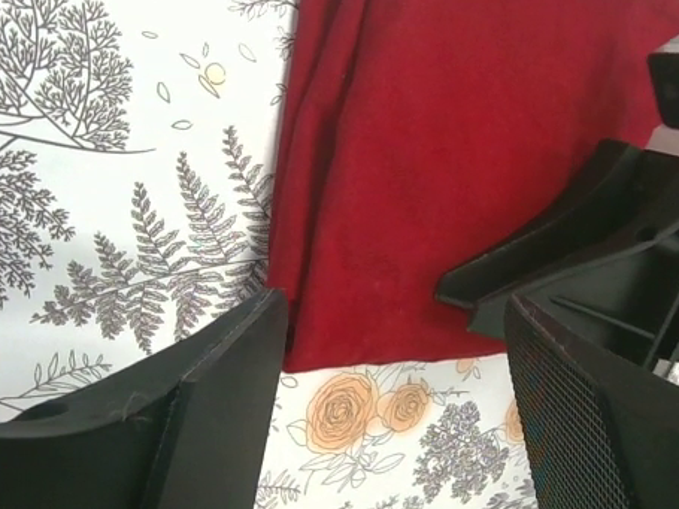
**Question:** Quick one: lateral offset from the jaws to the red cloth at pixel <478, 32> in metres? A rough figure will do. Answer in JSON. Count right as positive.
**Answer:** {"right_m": 0.04}

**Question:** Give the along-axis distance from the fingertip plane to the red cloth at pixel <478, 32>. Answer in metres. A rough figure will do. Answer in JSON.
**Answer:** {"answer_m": 0.15}

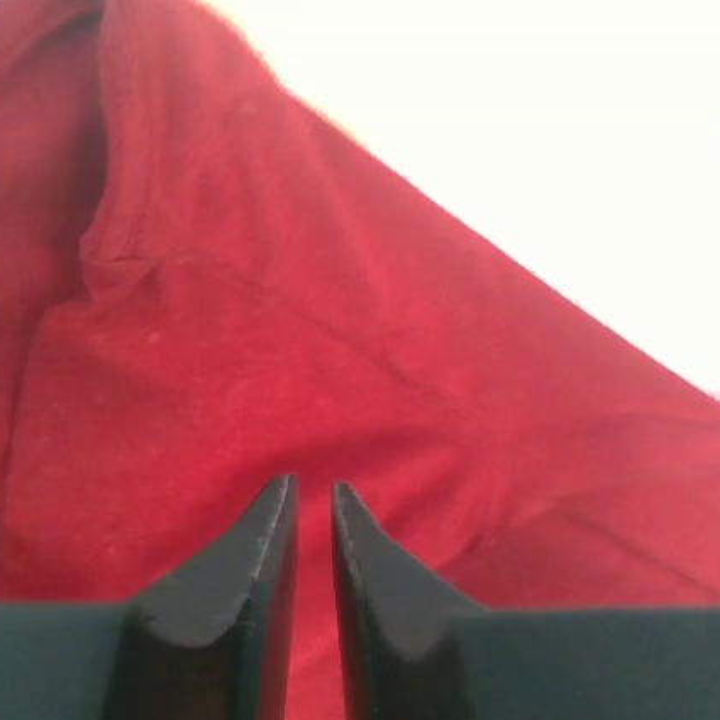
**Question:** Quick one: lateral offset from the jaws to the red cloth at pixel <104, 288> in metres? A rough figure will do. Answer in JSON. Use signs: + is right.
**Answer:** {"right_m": -0.05}

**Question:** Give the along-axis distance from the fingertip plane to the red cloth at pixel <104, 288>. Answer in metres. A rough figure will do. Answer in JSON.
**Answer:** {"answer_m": 0.05}

